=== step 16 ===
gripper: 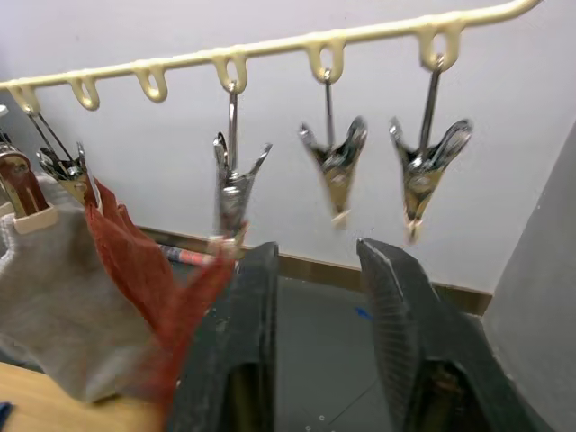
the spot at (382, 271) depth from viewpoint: 8.1 cm
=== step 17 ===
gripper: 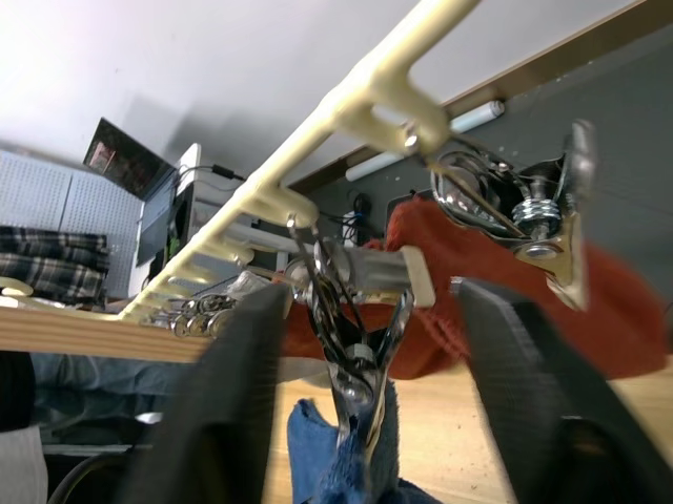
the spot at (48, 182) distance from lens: 144.5 cm
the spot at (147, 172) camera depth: 125.8 cm
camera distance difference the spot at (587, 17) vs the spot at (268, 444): 79.3 cm
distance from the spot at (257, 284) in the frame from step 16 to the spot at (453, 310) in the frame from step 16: 4.0 cm
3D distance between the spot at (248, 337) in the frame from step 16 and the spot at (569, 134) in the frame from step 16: 95.2 cm
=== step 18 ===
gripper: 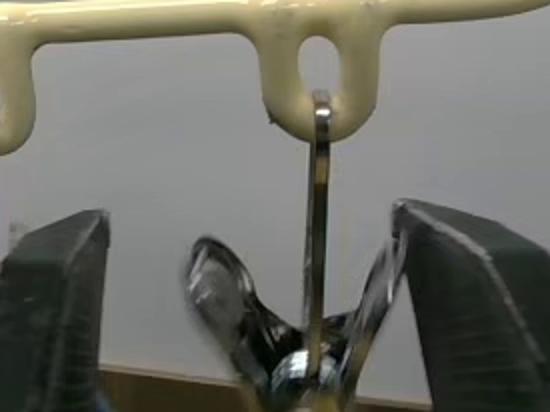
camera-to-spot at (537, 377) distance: 7.0 cm
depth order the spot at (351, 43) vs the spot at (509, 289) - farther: The spot at (351, 43)
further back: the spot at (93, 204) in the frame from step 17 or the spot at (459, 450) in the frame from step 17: The spot at (93, 204) in the frame from step 17
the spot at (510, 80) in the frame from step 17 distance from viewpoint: 103.3 cm
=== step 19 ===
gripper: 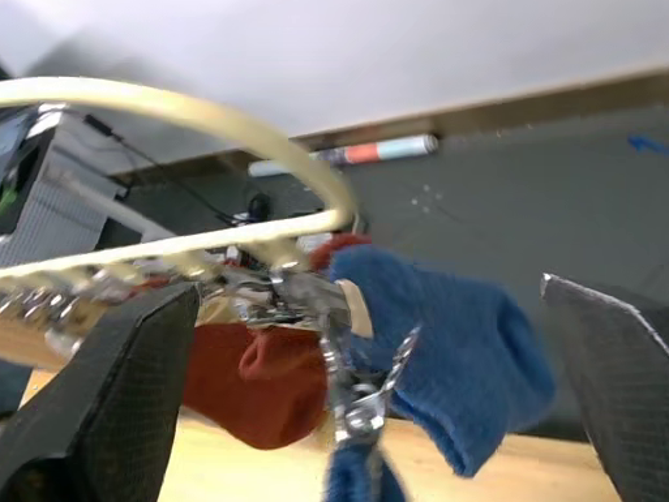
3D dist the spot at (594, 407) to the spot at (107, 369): 7.8 cm
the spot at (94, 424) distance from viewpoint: 6.2 cm
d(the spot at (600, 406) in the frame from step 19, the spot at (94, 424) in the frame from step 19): 7.7 cm
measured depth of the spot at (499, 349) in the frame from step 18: 7.6 cm
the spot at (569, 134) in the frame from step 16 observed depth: 75.6 cm
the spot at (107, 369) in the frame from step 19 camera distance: 6.8 cm
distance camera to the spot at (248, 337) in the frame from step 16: 6.2 cm
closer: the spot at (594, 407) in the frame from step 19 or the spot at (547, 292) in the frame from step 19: The spot at (594, 407) in the frame from step 19
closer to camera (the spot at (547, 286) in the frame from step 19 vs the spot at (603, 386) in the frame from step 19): The spot at (603, 386) in the frame from step 19
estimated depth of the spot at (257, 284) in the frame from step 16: 7.4 cm
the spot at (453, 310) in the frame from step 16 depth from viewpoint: 6.9 cm
